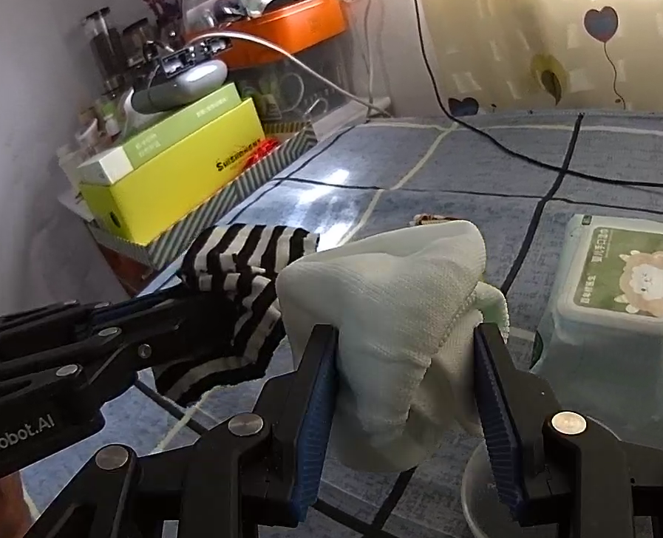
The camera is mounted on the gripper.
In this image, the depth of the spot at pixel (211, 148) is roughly 62.3 centimetres.
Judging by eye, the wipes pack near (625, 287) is 19.4 centimetres from the camera.
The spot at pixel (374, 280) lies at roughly 10.9 centimetres from the camera.
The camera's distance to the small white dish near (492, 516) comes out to 15.0 centimetres.
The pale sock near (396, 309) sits 10.2 centimetres from the camera.
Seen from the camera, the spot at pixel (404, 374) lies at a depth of 9.9 centimetres.
